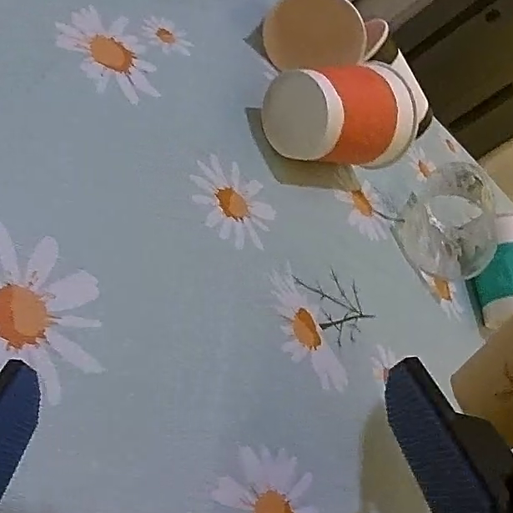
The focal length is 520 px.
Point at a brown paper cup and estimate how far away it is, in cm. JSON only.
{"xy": [498, 386], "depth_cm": 20.5}
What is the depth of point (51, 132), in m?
0.22
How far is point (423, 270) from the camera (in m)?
0.38
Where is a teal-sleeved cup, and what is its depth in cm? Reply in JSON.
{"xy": [507, 280], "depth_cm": 39.9}
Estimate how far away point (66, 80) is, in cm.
23.6
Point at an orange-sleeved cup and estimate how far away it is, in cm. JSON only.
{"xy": [354, 115], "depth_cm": 29.7}
